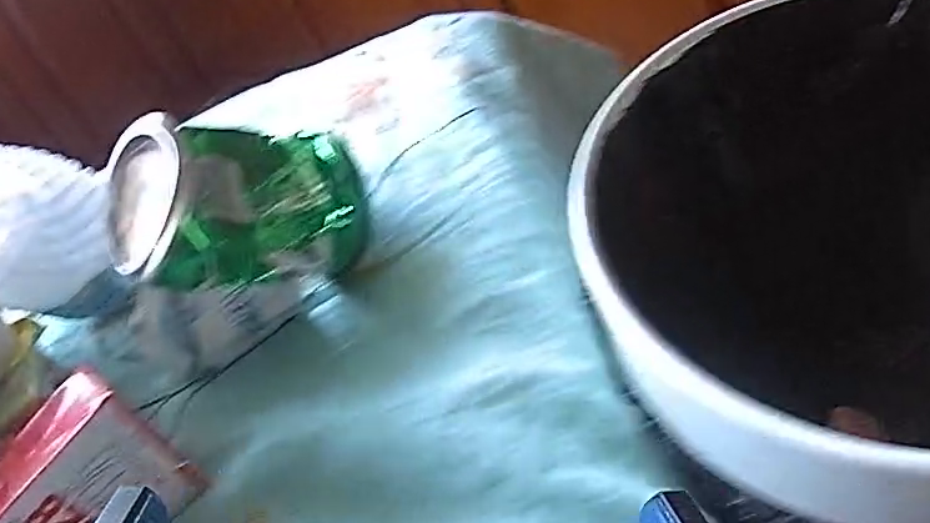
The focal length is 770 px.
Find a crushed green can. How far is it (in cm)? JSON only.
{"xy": [209, 206], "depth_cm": 23.2}
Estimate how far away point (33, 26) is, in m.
1.411
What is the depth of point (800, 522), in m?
0.138
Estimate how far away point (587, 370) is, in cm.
19.3
